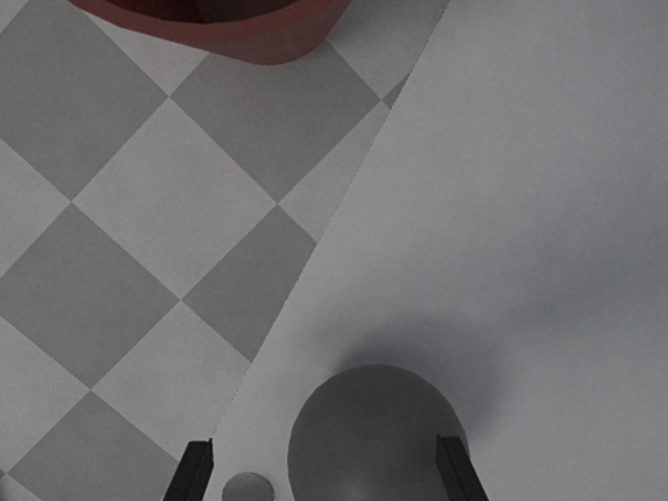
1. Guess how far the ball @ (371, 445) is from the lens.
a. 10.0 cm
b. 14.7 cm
b
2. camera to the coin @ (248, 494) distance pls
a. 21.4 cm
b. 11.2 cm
a
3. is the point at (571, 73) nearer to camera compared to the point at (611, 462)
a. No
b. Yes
b
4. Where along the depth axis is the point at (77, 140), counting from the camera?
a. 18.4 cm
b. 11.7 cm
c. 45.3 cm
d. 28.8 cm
a
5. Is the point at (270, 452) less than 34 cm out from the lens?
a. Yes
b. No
a
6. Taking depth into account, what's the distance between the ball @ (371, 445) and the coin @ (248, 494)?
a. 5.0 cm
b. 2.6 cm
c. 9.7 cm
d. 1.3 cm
c
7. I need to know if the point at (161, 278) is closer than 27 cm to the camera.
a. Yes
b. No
a
